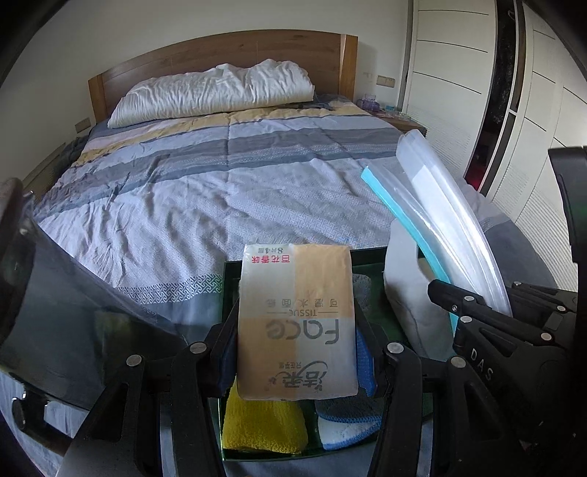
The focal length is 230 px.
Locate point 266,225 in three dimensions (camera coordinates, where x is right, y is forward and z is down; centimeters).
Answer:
(-4.3, 34.7, -3.5)

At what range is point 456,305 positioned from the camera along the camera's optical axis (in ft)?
0.388

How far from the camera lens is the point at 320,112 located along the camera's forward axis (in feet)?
2.941

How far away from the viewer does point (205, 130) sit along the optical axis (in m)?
0.751

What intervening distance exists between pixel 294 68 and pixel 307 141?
2.013ft

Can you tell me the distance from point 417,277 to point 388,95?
1.821 meters

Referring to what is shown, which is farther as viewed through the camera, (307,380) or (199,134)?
(199,134)

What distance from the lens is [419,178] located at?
0.153 m

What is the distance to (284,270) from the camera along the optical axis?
10.0 centimetres

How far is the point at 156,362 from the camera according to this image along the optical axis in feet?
0.222

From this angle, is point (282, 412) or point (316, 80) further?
point (316, 80)

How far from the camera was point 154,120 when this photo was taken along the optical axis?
83.1cm

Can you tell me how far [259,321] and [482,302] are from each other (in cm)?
13.5

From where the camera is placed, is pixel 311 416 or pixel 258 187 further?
pixel 258 187

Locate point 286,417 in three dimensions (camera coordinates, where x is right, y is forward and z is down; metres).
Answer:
(-0.006, 0.150, 0.141)

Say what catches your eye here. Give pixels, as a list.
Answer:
- dark cylindrical container [66,312]

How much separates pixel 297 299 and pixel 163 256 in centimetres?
28.4

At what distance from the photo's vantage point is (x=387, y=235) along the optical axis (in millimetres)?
337
